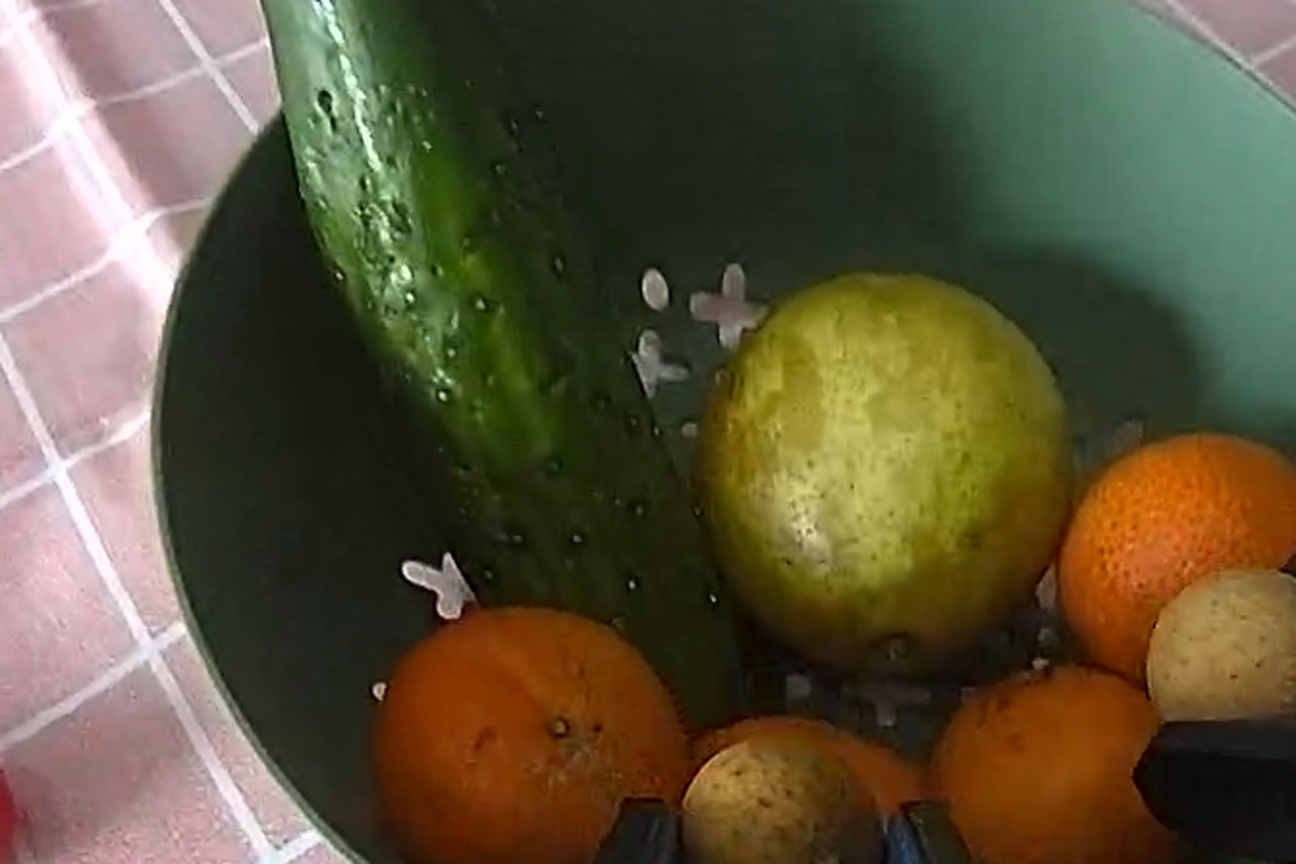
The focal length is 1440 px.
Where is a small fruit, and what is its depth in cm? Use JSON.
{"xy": [517, 728], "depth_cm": 17.7}
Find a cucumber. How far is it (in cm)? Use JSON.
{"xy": [442, 222], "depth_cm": 18.8}
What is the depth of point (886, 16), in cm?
25.3
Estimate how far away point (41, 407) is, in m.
0.260
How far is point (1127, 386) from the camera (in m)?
0.275
